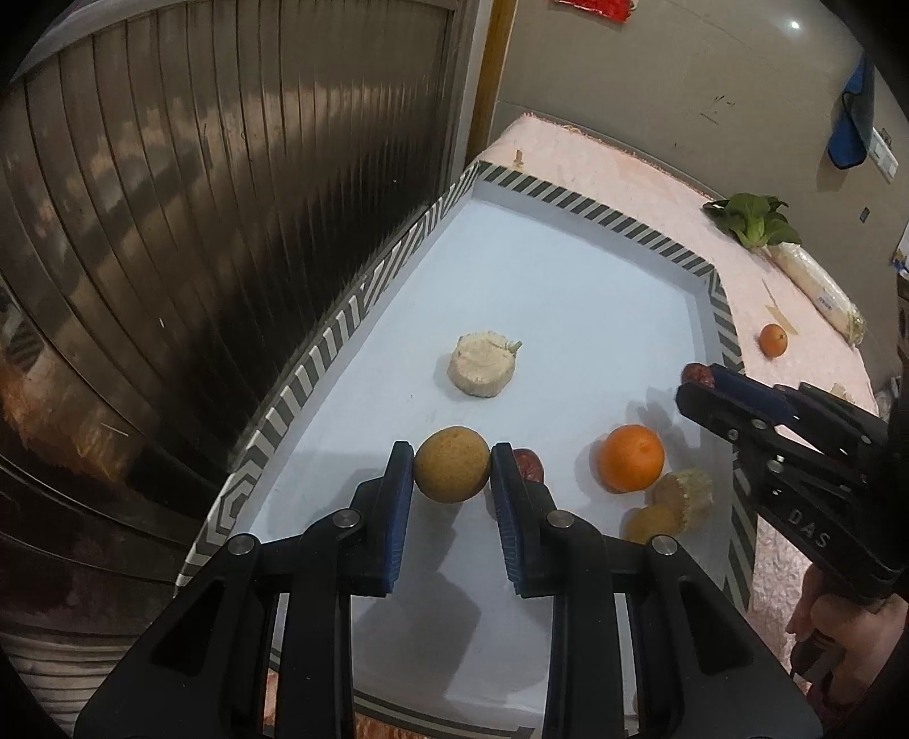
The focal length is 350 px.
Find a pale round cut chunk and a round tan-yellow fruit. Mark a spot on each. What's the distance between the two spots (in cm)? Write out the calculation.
Pale round cut chunk: at (482, 371), depth ≈ 15.9 cm
Round tan-yellow fruit: at (452, 465), depth ≈ 11.1 cm
Offset across the image ≈ 3.3 cm
Depth offset = 15.9 - 11.1 = 4.8 cm
Distance = √(offset across the image² + depth offset²) = √(3.3² + 4.8²) = 5.8 cm
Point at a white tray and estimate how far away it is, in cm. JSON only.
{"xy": [568, 273], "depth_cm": 23.6}
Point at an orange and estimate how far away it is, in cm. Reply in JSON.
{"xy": [632, 458], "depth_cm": 13.5}
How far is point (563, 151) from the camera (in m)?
0.41
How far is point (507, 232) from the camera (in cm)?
25.1
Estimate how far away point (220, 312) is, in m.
0.25
